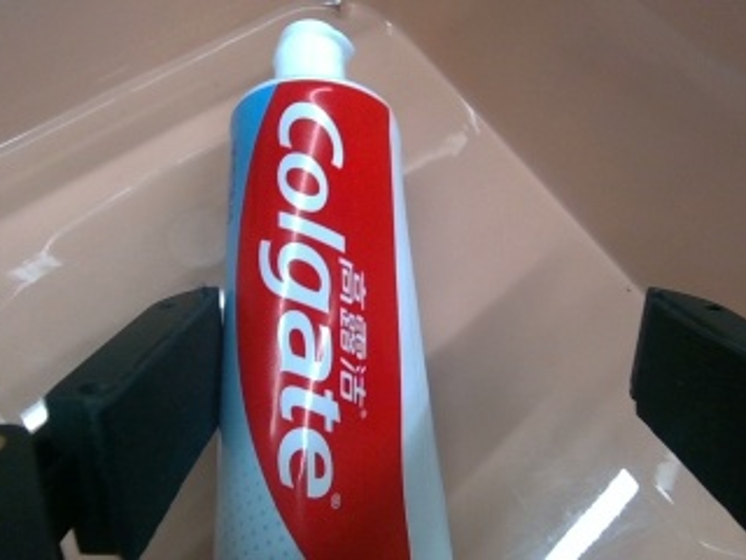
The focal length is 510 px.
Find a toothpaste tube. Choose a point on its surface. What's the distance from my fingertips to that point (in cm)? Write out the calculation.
Where the fingertips would meet: at (430, 309), depth: about 11.2 cm
Toothpaste tube: at (332, 484), depth: about 8.2 cm
Ahead = object depth - fingertip depth = 8.2 - 11.2 = -3.0 cm
Right of the fingertips: about -1.9 cm
Down from the fingertips: about 2.7 cm
Total distance = sqrt(ahead^2 + right^2 + down^2) = sqrt((-3.0)^2 + (-1.9)^2 + 2.7^2) = 4.5 cm
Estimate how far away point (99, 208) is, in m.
0.13
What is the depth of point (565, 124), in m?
0.13
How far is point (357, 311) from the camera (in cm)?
9.1
